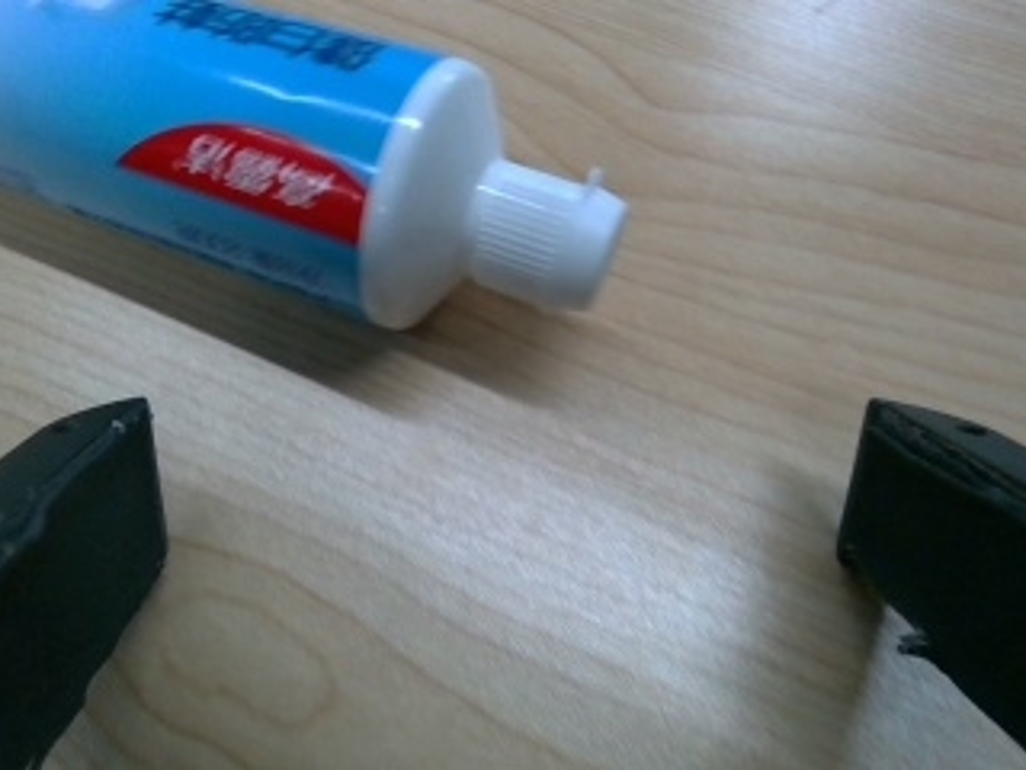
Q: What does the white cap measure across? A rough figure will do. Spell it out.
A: two centimetres
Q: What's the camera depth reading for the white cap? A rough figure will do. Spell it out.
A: nine centimetres
